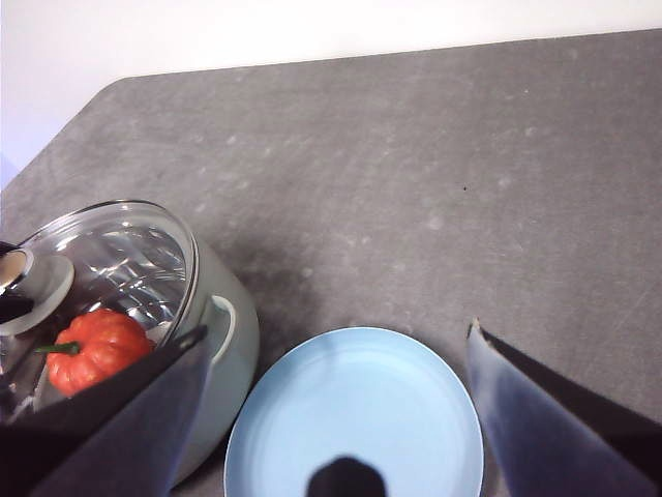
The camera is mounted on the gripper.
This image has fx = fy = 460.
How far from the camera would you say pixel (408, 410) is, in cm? ~37.9 cm
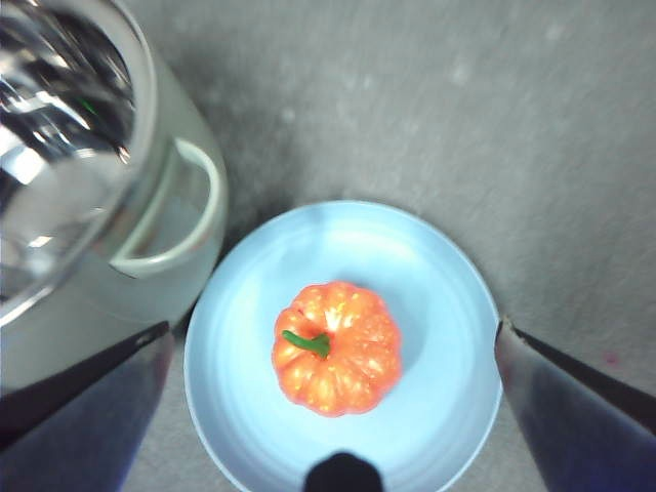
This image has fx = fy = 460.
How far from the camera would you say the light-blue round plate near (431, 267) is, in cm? ~32.3 cm
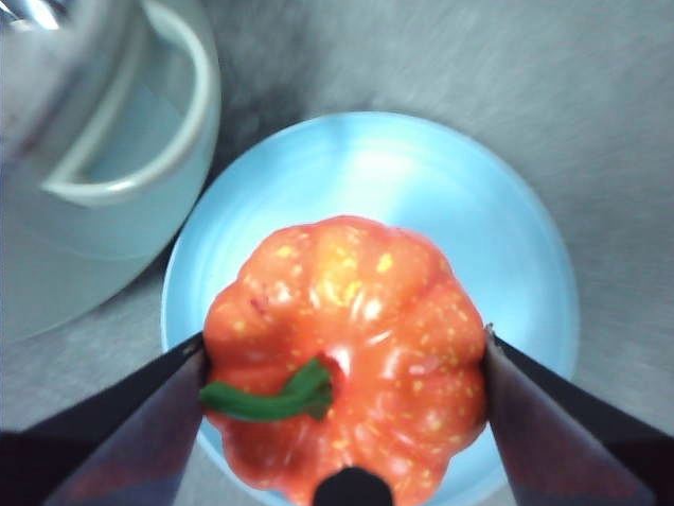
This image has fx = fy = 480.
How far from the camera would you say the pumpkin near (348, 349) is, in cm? ~11.0 cm
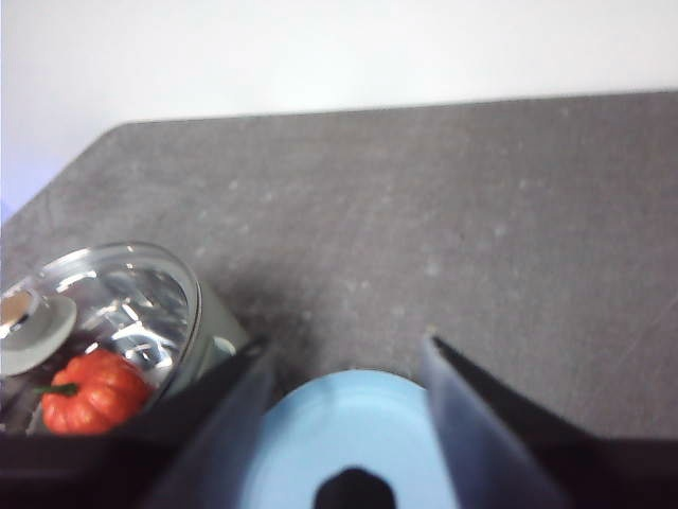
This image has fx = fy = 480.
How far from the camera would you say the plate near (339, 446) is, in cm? ~40.9 cm
